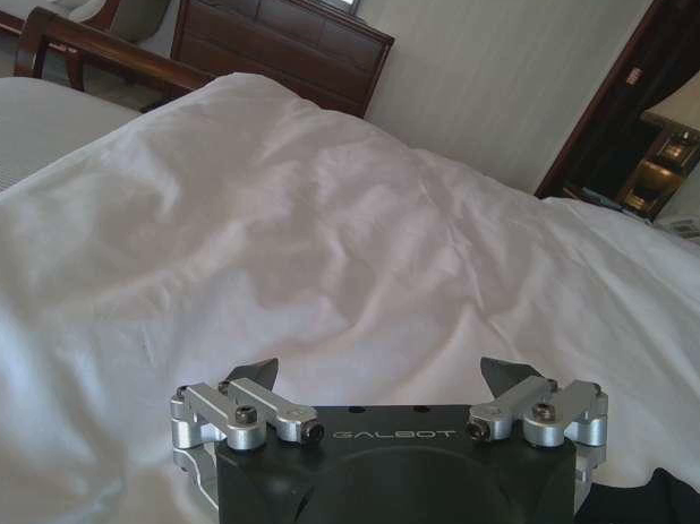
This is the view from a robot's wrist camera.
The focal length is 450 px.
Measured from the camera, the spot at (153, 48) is 2.76 m away.
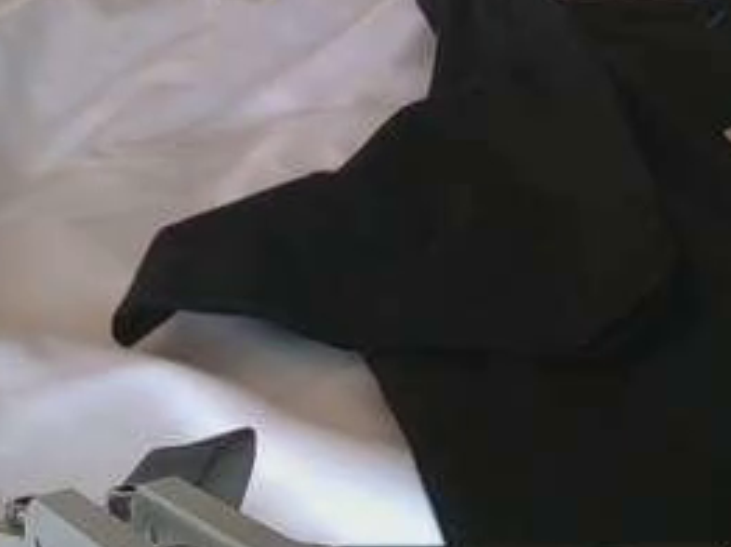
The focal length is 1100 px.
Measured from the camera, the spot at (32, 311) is 0.35 m away.
